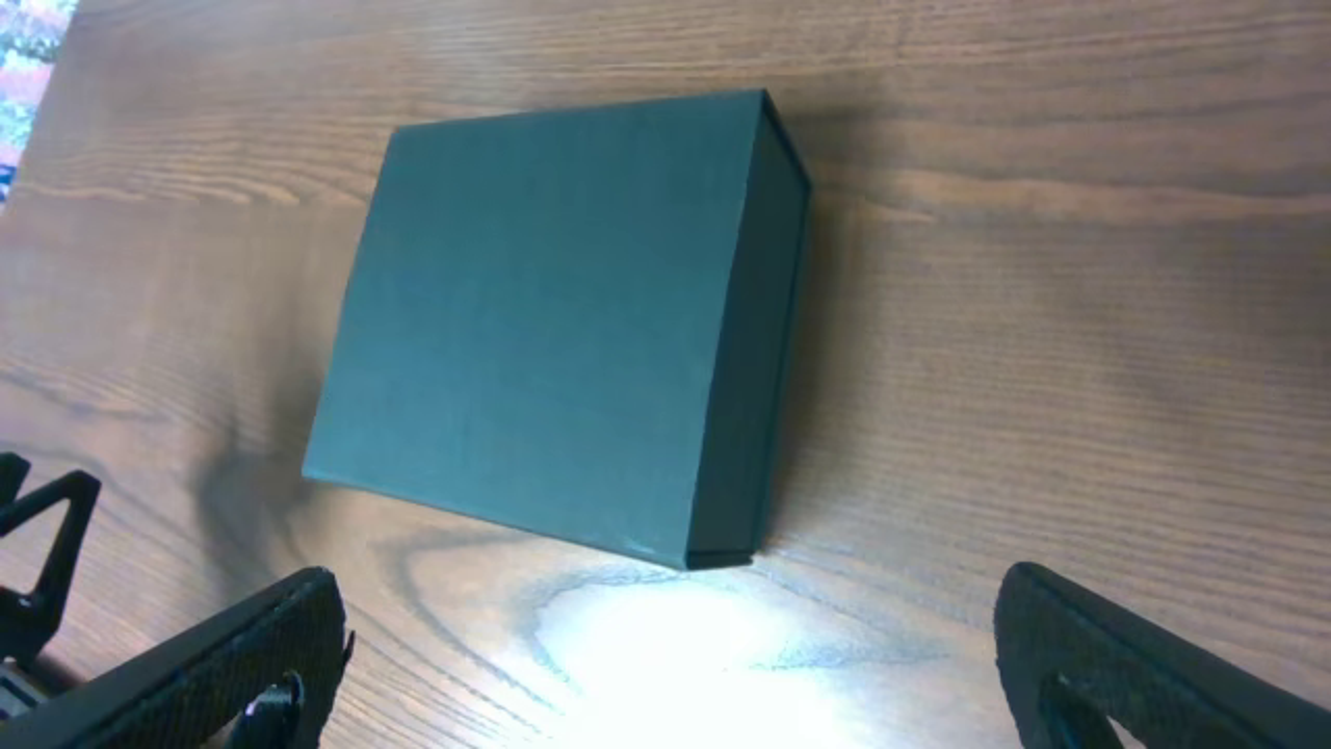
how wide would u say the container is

It measures about 21.3 cm.

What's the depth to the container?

It's roughly 26.8 cm from the lens.

